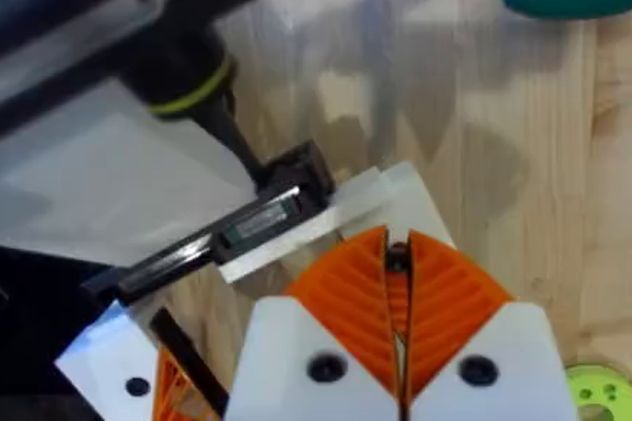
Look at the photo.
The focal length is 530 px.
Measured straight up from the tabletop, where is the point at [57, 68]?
Its height is 300 mm.

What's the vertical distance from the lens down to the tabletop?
It's 382 mm up.

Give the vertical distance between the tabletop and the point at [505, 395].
Its height is 295 mm.

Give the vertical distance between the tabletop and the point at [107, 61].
Its height is 298 mm.

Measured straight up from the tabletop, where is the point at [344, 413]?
It's 300 mm up.

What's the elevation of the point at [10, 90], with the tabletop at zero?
It's 300 mm up.

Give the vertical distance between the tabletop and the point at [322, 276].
Its height is 250 mm.

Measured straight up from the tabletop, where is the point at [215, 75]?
Its height is 281 mm.

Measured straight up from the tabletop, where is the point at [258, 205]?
It's 193 mm up.

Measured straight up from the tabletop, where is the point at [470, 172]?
Its height is 0 mm.

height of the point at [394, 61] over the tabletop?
It's 0 mm up.

